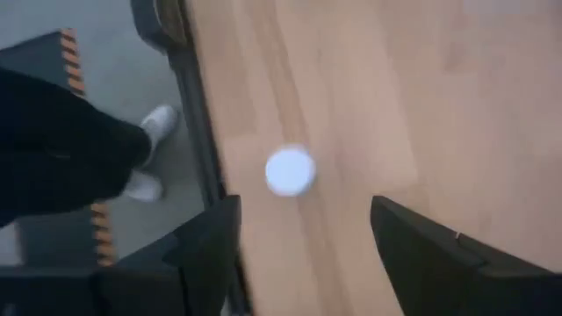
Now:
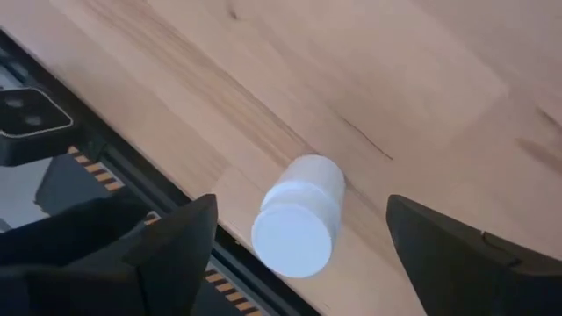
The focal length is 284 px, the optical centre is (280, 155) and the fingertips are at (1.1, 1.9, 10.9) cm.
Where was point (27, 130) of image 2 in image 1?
[165, 25]
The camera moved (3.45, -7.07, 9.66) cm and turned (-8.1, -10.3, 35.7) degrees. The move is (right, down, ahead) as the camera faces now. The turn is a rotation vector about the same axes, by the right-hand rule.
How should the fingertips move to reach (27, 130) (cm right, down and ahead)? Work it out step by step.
In image 1: (165, 25)
Lens distortion: small
With the camera's turn undone = (165, 25) rotated by (8.1, 10.3, -35.7) degrees = (150, 65)
Disparity in x = 150 - 27 = 123 px
Pixels from centre = 150 - 280 = -130 px
Depth = (focal length * move right - pixels from centre * move ahead) / disparity = (284 * 3.45 - (-130) * 9.66) / 123 = (979.8 - (-1255.8)) / 123 = 2235.6 / 123 = 18.2 cm
Right of the camera: about -16.5 cm
Down from the camera: about -1.6 cm
From the fingertips = (right, down, depth) - fingertips = (-16.5, -1.6, 18.2) - (1.1, 1.9, 10.9) = (-17.6, -3.5, 7.3) cm
Between the fingers? no
